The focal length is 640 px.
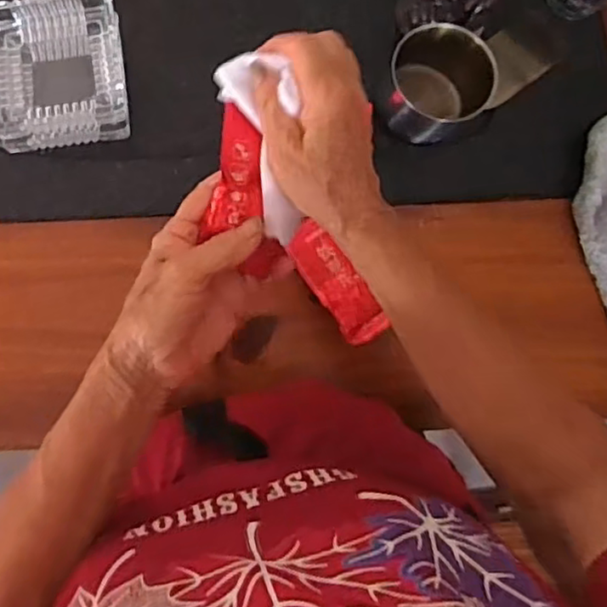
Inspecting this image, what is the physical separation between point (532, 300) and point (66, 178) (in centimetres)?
43.9

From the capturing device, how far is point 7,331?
53.0 cm

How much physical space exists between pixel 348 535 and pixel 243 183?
191 mm

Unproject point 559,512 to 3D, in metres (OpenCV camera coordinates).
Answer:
(0.122, 0.096, 0.371)

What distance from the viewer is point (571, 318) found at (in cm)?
61.5

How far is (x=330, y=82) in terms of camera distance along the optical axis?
13.47 inches

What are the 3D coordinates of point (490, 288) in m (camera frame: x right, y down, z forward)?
(0.167, -0.022, 0.631)

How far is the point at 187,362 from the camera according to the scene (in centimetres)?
37.7

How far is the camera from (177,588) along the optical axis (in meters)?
0.313

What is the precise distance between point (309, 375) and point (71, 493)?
0.858ft

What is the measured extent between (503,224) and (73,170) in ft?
1.323

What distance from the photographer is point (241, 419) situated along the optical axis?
19.20 inches

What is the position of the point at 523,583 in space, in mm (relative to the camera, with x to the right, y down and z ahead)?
(85, 108, 311)

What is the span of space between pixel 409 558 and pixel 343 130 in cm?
20.2

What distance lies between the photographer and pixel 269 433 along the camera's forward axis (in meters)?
0.470

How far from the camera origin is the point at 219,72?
1.230 ft

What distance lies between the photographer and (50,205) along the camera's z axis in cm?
55.9
